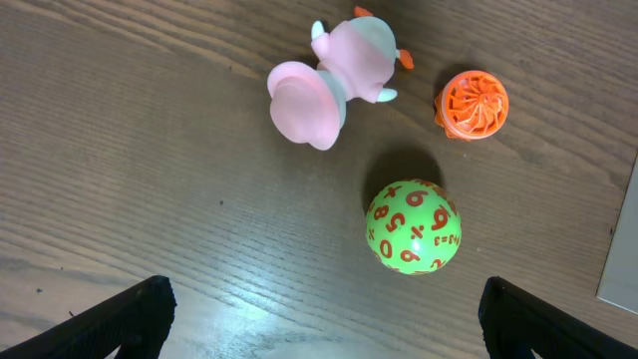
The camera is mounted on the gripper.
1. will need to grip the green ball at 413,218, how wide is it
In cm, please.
6.1
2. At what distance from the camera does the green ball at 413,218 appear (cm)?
20.2
